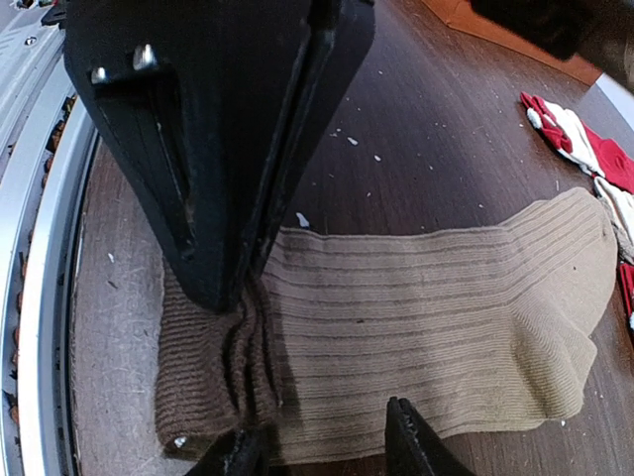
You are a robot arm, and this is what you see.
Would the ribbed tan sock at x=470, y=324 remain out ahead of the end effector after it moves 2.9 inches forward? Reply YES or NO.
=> NO
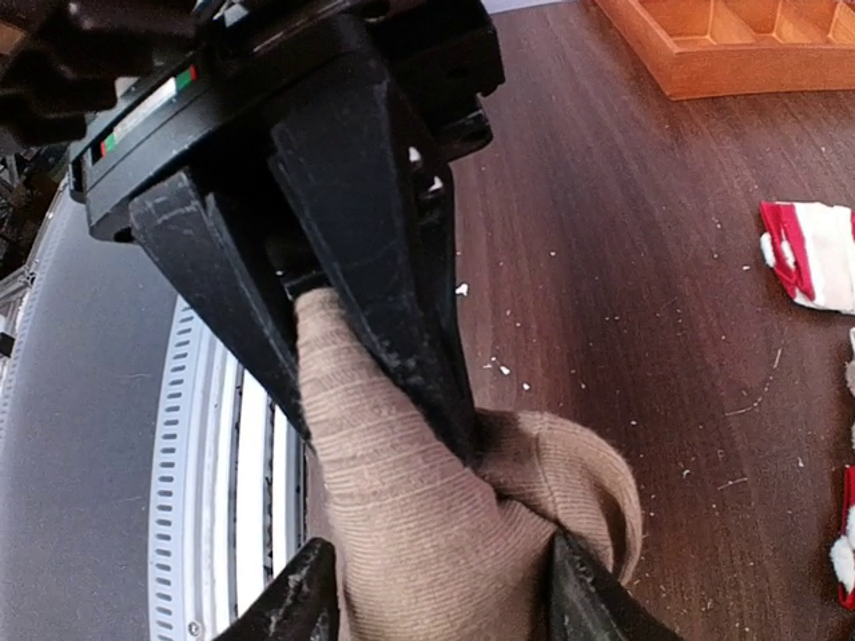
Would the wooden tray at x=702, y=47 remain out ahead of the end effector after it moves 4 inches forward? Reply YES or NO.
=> YES
